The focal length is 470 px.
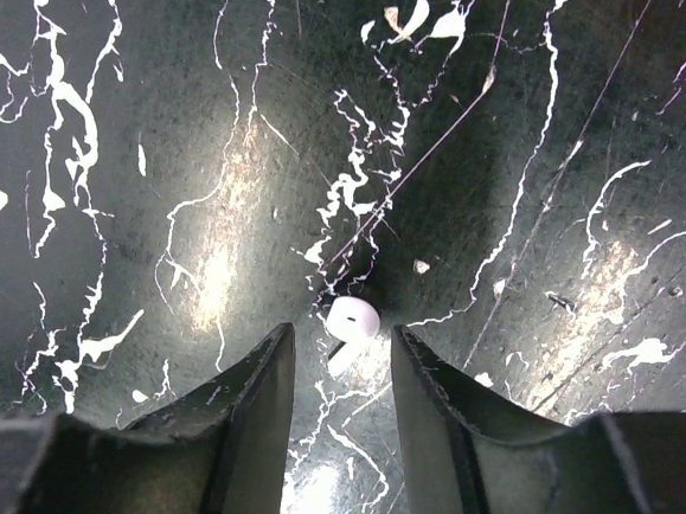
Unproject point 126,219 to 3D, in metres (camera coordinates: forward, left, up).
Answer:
(0.166, 0.078, 0.013)

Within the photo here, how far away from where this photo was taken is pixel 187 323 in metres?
0.175

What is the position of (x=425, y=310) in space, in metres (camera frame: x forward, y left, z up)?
(0.162, -0.029, -0.019)

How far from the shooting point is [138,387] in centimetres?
18.6

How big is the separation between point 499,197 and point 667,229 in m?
0.053

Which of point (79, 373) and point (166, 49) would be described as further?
point (79, 373)

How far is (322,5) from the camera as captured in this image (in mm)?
140

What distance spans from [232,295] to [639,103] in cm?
14.4

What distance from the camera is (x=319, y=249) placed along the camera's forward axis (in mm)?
161

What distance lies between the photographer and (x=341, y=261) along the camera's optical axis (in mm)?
161

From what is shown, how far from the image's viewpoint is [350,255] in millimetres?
160

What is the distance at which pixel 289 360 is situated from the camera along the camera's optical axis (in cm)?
13.5

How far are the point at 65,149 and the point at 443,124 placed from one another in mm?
129

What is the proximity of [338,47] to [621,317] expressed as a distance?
0.417ft

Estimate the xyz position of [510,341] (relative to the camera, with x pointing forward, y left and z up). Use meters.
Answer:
(0.161, -0.058, -0.030)

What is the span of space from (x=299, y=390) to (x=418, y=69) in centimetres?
12.0

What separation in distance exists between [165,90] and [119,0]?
0.029m

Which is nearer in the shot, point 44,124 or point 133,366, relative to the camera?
point 44,124

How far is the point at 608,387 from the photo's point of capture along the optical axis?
6.34 inches

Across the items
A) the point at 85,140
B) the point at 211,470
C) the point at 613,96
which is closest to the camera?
the point at 211,470

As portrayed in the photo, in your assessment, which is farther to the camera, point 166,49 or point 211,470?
point 166,49

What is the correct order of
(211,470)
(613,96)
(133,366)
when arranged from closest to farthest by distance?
1. (211,470)
2. (613,96)
3. (133,366)

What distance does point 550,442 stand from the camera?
3.9 cm
